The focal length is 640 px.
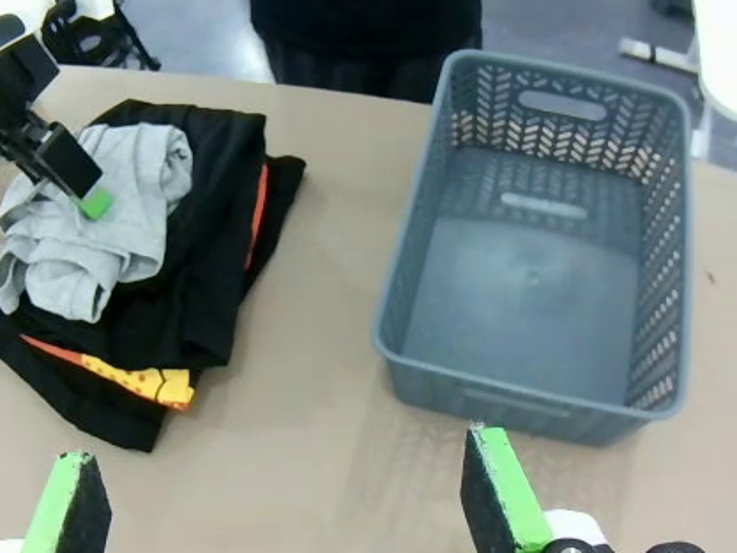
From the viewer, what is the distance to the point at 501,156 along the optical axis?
2.134 feet

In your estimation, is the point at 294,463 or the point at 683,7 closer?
the point at 294,463

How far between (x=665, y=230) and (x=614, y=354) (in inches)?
4.65

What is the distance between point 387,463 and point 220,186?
0.27m

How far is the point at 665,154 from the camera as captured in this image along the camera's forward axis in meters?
0.55

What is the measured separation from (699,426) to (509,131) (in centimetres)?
33.5

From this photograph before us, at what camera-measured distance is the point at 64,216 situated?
0.48m

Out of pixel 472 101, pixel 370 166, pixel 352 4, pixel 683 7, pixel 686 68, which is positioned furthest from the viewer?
pixel 683 7

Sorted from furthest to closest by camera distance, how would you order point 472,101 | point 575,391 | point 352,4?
point 352,4 → point 472,101 → point 575,391

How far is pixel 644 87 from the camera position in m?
0.53

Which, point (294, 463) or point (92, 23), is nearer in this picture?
point (294, 463)

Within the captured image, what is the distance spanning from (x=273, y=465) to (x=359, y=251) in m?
0.22

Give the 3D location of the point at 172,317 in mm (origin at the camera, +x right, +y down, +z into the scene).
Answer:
(-154, 32, 488)

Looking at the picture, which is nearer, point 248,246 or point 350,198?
point 248,246

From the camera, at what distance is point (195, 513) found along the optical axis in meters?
0.50

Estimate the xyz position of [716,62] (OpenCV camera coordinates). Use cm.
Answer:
(45.8, -27.7, 72.3)

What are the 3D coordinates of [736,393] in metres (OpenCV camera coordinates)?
(0.341, 0.104, 0.521)

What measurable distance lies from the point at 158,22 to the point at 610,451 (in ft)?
7.19

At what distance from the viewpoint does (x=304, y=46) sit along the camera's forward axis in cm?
86.7

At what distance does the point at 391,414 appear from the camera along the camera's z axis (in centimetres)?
53.7

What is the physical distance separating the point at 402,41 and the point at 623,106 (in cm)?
37.2

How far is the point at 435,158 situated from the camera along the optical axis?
1.790ft

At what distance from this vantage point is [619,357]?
1.786 ft
